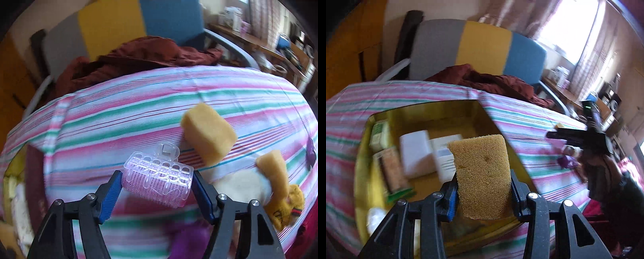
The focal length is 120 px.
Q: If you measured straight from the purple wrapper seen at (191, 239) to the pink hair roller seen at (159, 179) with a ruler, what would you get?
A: about 3.6 inches
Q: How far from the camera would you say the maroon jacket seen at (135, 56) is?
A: about 12.4 inches
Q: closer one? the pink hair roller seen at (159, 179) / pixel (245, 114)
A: the pink hair roller seen at (159, 179)
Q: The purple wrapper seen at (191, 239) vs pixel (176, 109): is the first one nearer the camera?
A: yes
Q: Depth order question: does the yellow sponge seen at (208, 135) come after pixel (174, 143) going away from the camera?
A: no
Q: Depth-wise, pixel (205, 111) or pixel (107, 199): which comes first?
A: pixel (107, 199)
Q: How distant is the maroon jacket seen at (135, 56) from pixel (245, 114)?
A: about 13.5 inches
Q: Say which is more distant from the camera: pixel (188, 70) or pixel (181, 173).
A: pixel (188, 70)
